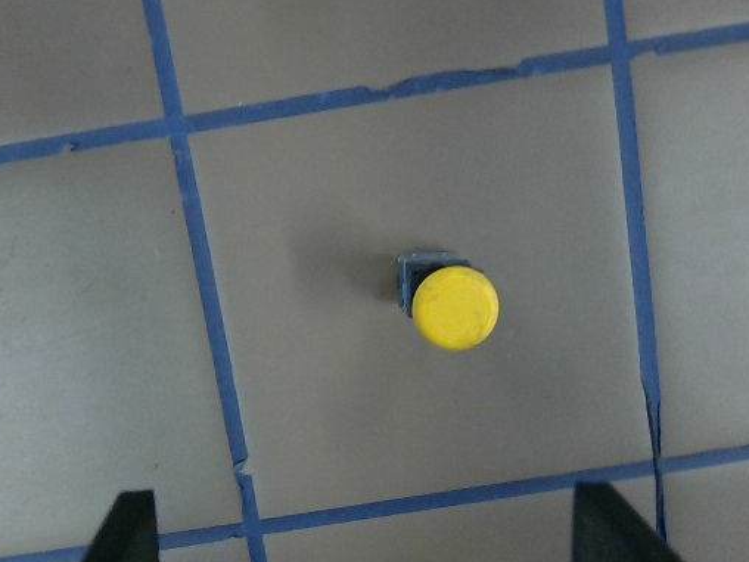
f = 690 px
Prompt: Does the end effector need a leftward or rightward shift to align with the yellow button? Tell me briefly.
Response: Pretty sure it's right.

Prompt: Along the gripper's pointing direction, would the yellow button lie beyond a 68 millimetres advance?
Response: Yes

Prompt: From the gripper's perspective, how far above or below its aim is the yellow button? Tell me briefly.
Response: Estimate: 19 millimetres up.

